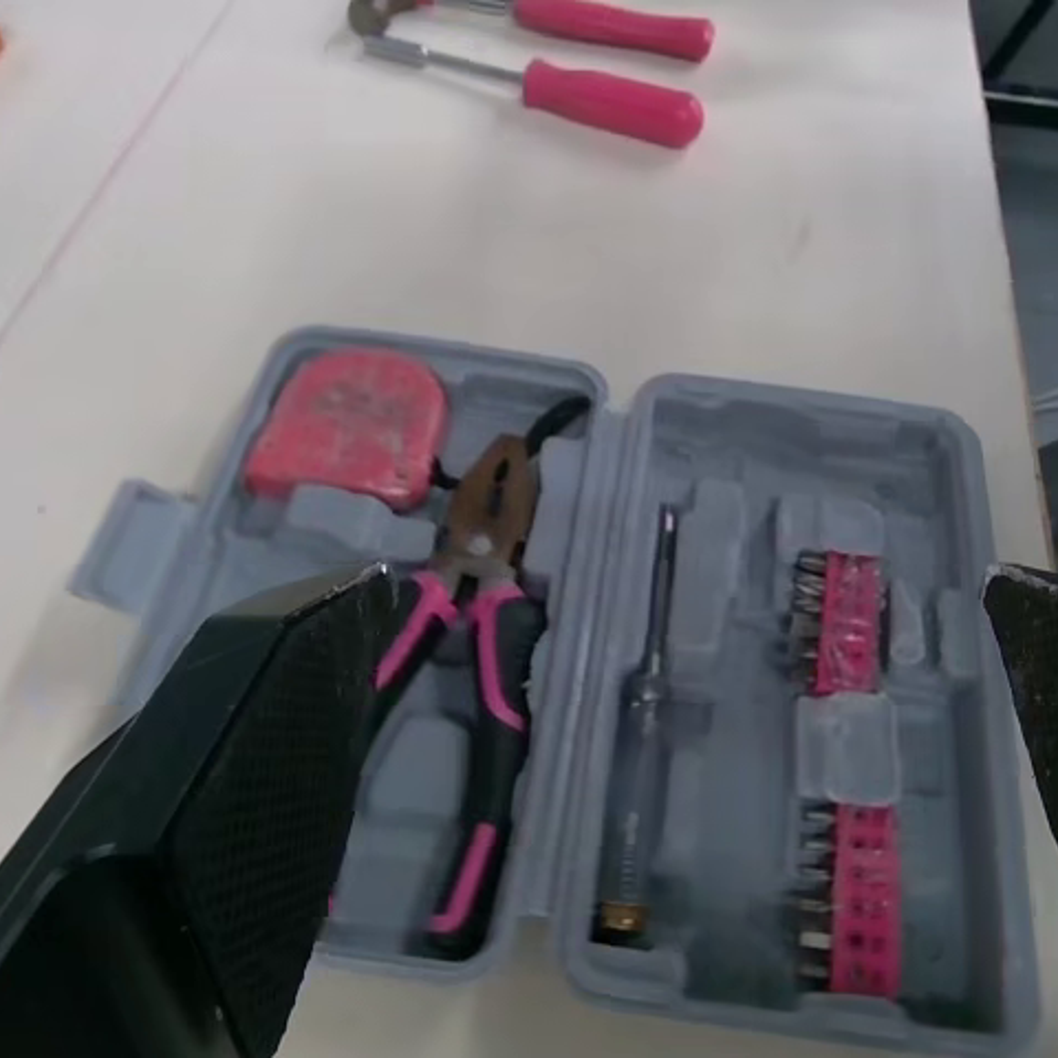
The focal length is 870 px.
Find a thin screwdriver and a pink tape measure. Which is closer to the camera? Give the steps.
Thin screwdriver: at (642, 728), depth ≈ 24.8 cm
Pink tape measure: at (349, 430), depth ≈ 28.7 cm
Depths: 24.8 < 28.7
Answer: thin screwdriver
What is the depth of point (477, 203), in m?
0.378
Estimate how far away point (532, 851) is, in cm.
22.4
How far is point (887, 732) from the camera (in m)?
0.246
